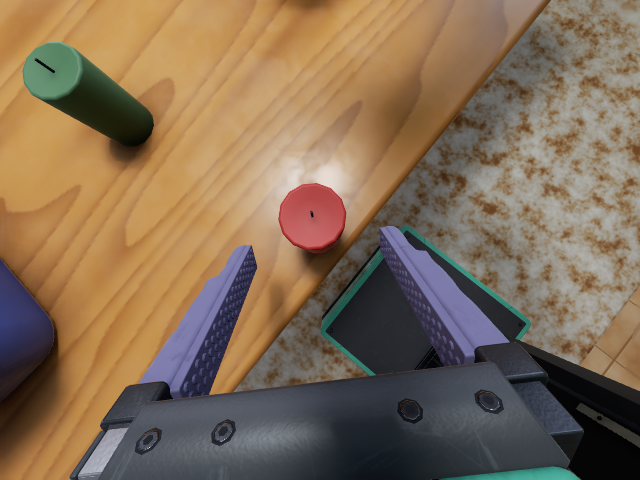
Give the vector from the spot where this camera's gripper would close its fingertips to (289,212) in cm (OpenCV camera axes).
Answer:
(-1.8, -2.3, -0.1)

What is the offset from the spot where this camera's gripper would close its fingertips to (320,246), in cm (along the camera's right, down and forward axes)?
(0.2, -0.1, -0.5)

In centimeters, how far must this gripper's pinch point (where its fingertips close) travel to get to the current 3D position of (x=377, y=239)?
84.3

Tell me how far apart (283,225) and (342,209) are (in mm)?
39

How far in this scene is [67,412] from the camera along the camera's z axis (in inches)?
9.27

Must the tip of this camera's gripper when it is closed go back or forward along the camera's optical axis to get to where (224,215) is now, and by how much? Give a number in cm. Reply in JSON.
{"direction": "forward", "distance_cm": 7.5}

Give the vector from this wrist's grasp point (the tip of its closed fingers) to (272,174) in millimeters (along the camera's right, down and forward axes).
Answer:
(-43, -67, 77)

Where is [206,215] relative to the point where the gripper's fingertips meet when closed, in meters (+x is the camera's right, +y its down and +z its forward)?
(-0.104, -0.028, 0.076)

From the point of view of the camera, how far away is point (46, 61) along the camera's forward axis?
0.184m

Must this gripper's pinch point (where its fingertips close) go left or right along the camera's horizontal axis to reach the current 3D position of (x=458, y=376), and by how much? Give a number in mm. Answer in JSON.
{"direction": "right", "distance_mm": 32}

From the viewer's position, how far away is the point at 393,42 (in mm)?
250

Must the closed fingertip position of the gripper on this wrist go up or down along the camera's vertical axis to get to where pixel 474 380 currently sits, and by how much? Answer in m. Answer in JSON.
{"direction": "down", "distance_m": 0.024}

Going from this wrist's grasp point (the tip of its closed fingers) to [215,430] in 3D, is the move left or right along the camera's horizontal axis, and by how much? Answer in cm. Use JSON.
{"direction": "left", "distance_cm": 1.9}

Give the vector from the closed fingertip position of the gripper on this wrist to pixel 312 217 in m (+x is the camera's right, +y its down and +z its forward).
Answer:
(-0.003, -0.019, -0.001)

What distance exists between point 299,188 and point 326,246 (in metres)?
0.041

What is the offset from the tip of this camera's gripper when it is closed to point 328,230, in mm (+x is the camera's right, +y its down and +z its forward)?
(7, -11, -3)

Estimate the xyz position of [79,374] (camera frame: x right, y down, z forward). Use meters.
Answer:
(-0.219, 0.123, 0.238)

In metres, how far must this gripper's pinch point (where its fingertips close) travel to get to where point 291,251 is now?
0.074

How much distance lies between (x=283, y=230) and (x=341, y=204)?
0.040 m

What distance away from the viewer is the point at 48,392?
0.779 ft
